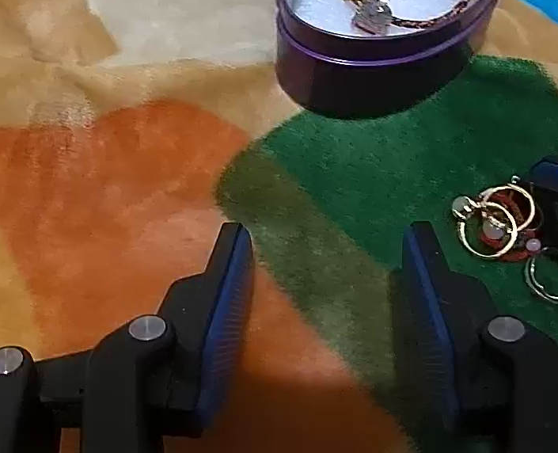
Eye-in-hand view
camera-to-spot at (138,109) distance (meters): 0.170
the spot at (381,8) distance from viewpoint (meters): 0.173
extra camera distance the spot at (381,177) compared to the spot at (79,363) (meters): 0.084
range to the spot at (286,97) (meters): 0.182
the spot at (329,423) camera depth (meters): 0.120
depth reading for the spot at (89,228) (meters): 0.126
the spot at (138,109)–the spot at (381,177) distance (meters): 0.091
